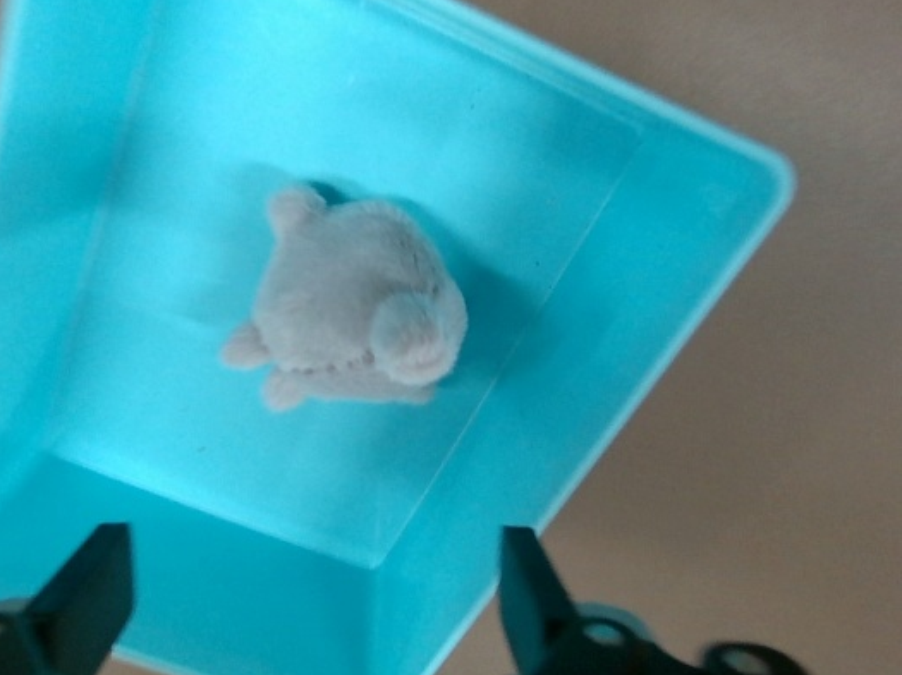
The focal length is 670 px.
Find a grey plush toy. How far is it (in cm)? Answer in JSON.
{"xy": [349, 322], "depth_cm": 27.1}
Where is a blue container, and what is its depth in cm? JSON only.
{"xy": [26, 239], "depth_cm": 26.5}
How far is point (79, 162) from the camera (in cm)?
28.1
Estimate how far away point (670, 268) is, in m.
0.248
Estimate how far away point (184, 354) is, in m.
0.359
